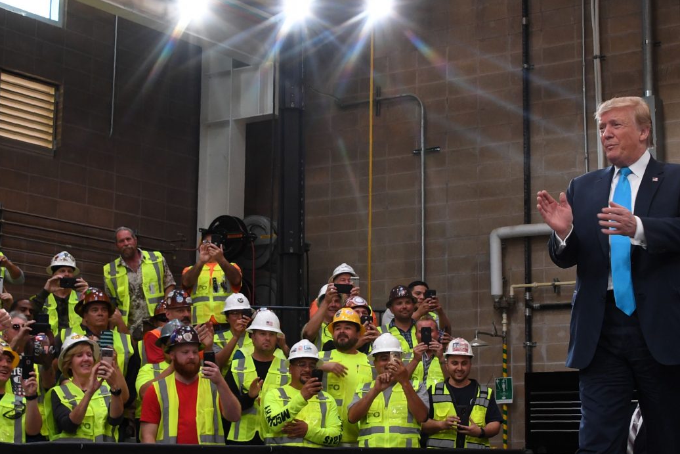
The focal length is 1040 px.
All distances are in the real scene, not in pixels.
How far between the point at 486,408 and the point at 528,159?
19.1 ft

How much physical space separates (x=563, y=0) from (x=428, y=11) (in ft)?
6.76

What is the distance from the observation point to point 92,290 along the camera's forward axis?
9.13 meters

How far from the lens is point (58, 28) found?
14041 mm

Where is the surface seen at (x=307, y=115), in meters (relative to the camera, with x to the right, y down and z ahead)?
(-0.49, -1.69, 15.73)

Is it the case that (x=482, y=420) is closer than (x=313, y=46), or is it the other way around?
(x=482, y=420)

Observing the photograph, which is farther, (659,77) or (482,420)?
(659,77)

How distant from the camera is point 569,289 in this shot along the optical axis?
13.1 metres

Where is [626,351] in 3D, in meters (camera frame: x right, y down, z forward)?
(1.01, 0.44, 3.67)

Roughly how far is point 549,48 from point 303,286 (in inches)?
178

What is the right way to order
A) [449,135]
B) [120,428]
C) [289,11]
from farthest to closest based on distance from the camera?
[449,135], [289,11], [120,428]

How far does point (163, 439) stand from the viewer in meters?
6.80

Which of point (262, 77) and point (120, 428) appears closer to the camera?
point (120, 428)

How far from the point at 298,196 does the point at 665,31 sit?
5061mm

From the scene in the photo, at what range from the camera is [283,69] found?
481 inches

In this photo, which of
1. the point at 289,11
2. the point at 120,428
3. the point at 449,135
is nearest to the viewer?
the point at 120,428

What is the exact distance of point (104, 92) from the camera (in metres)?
14.6

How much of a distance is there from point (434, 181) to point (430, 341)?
5.86m

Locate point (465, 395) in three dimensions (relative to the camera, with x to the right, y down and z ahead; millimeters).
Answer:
(1031, 1384, 8503)

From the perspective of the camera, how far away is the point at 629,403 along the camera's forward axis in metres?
3.69

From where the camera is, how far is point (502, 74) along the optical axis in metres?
14.0

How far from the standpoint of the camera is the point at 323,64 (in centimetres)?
1571

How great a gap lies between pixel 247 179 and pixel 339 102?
1.95 metres
